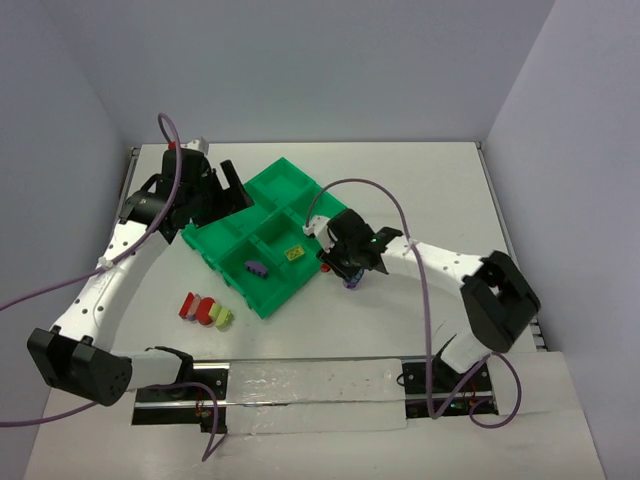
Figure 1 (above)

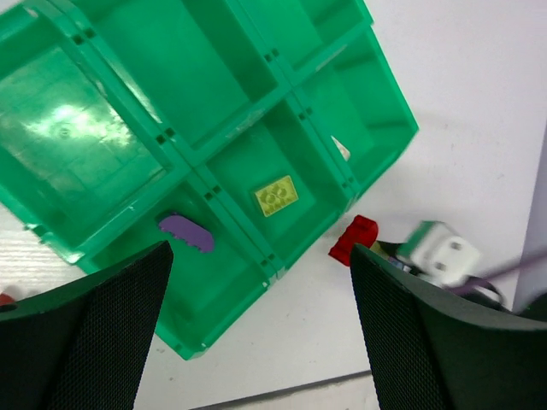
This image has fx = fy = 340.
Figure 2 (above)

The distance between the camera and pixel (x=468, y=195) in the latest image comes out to 57.9 cm.
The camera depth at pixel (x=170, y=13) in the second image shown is 33.1 cm.
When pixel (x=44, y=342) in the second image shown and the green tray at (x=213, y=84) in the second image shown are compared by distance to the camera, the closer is pixel (x=44, y=342) in the second image shown.
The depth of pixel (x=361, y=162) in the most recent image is 45.1 cm.
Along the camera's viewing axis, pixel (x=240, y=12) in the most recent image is 28.4 cm out.
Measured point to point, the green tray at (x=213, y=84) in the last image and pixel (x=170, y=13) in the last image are 7.8 cm apart.
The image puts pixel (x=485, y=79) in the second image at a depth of 55.3 cm.
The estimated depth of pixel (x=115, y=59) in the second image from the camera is 25.1 cm.
